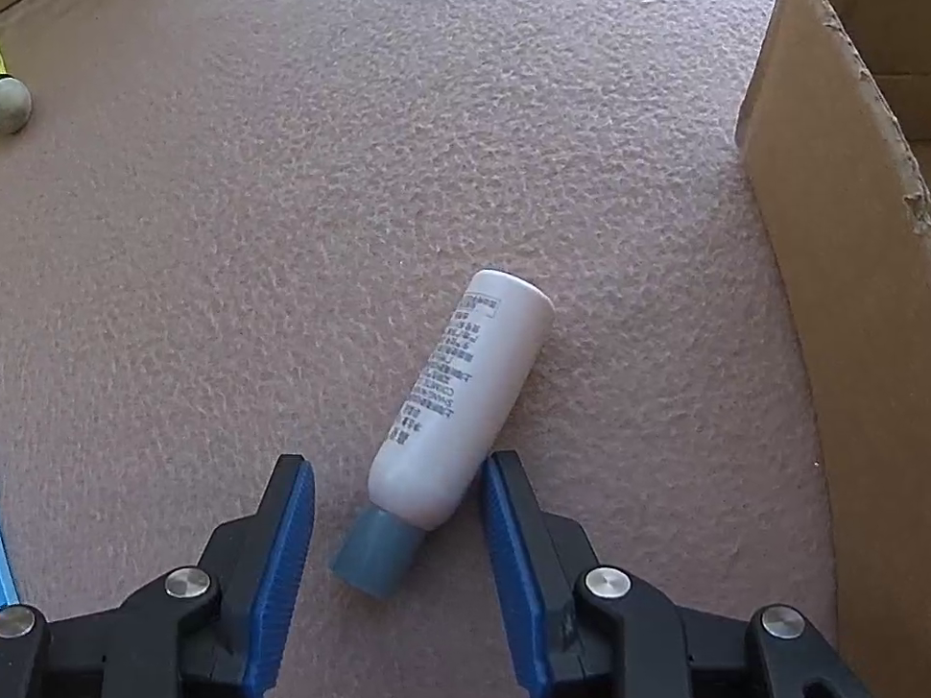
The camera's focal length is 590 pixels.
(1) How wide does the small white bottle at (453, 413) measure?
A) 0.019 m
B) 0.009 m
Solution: A)
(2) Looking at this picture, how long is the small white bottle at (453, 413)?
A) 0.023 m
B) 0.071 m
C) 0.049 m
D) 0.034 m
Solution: B)
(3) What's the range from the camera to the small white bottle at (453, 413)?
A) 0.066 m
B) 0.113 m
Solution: B)
